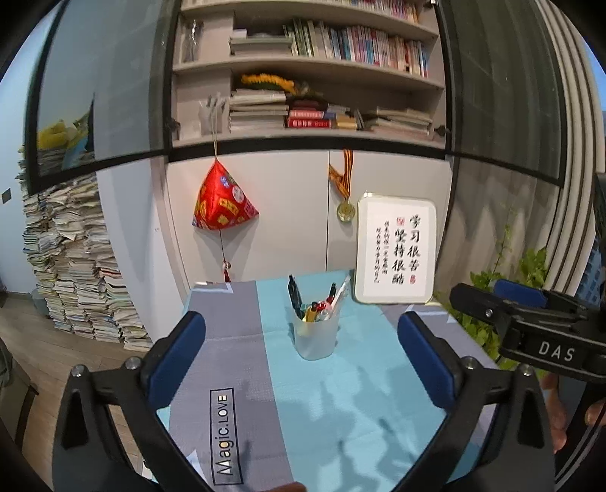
Depth to the surface at 424,371, please. No need to be exact. That's 8 cm.
Can you tell how far the surface at 203,103 is from the camera? No need to be exact. 60 cm, roughly.
What's the camera-distance offset of the surface at 336,201 beyond the surface at 273,313? No need to be exact. That's about 28 cm.
Work out how far the surface at 267,347 is from the camera's viewpoint. No need to be exact. Around 39 cm.
From the camera, how far is the surface at 303,85? No need to be exact. 70 cm, roughly.
How far away from the viewer does the surface at 481,360 sit? No need to be exact. Roughly 31 cm.
Can you measure the surface at 267,347 to the surface at 424,371? No need to be exact. Around 35 cm, point to point.
